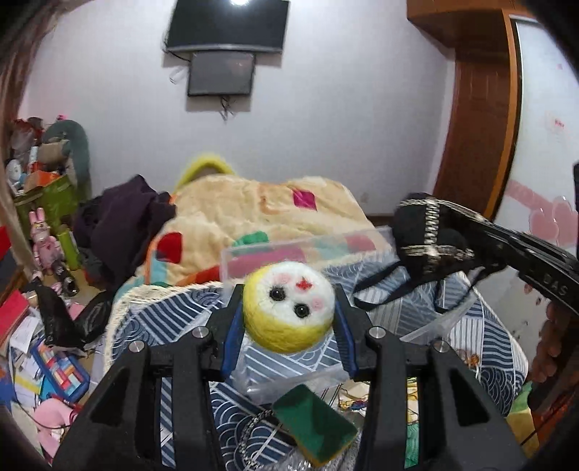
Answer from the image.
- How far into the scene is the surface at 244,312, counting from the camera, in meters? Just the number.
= 0.097
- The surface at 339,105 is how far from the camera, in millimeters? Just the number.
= 1391
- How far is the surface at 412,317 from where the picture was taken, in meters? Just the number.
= 0.252
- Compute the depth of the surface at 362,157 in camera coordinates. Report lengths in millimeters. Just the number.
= 1670
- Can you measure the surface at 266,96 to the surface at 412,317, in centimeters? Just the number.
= 143.2
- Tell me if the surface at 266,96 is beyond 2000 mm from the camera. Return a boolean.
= false
